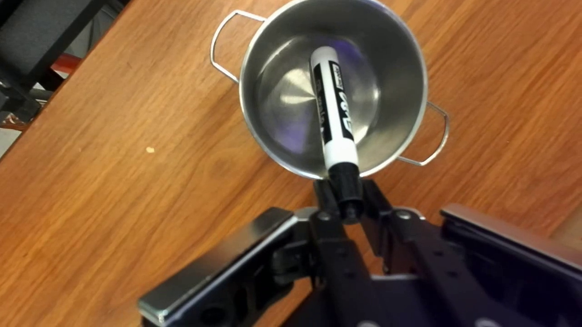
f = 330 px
**Is pixel (74, 40) at less than 50 centimeters from the camera? (Y/N)**
Y.

**the camera and pixel (568, 145) more than 40 centimeters apart? (Y/N)**
N.

**How far from pixel (57, 134) is pixel (47, 95)? [centimetres] A rough figure will do.**
Approximately 4 centimeters.

**the depth at pixel (47, 95)? [centimetres] A rough figure will do.**
Approximately 25 centimeters.

**Does pixel (57, 134) or pixel (330, 154) sit farther from the camera?**
Pixel (57, 134).

**Report the point-to-point distance between pixel (269, 32) and pixel (74, 40). [centimetres] A rough figure will do.**
Approximately 18 centimeters.

**How much distance separates the camera from pixel (520, 32)? [centimetres] A rough figure will do.**
Approximately 23 centimeters.

